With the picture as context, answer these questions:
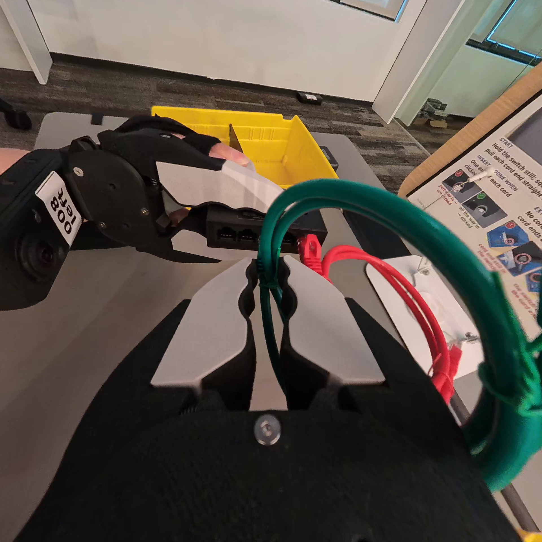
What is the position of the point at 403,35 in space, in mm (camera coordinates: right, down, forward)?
(1433, -2539, 2454)

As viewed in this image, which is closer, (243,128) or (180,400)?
(180,400)

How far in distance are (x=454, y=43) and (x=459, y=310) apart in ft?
11.39

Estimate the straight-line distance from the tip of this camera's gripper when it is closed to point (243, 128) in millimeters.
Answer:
424

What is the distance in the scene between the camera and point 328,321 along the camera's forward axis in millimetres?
83

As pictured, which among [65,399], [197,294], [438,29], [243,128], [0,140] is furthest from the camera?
[438,29]

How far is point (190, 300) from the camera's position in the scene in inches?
3.70

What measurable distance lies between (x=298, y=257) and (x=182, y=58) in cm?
273.1

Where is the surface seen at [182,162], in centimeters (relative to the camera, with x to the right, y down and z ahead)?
(-5.3, -6.5, 13.7)

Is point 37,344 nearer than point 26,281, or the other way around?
point 26,281

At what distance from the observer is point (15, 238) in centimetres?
10.6

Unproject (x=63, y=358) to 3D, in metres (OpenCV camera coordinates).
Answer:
(-0.240, 0.102, 0.263)

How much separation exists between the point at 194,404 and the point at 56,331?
321mm

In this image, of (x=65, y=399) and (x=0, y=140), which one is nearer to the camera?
(x=65, y=399)

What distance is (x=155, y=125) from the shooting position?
171 millimetres

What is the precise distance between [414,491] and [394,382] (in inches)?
0.98

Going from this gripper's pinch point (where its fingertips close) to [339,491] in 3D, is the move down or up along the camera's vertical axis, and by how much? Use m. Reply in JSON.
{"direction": "down", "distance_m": 0.047}

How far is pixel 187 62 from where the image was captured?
213.6 cm

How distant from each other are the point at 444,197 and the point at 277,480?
14.66 inches

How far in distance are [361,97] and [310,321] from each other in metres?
3.75

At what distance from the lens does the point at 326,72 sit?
254.5cm

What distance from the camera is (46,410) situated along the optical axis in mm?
237

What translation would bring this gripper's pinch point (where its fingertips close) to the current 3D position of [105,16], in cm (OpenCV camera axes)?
(-128.9, -197.4, 162.7)

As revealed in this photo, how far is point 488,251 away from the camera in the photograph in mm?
265

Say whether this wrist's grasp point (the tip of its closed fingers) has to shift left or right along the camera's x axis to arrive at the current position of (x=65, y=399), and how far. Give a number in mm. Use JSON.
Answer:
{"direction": "left", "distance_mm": 220}

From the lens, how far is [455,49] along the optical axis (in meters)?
2.38

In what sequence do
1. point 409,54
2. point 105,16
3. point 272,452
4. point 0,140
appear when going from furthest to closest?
point 409,54 → point 105,16 → point 0,140 → point 272,452
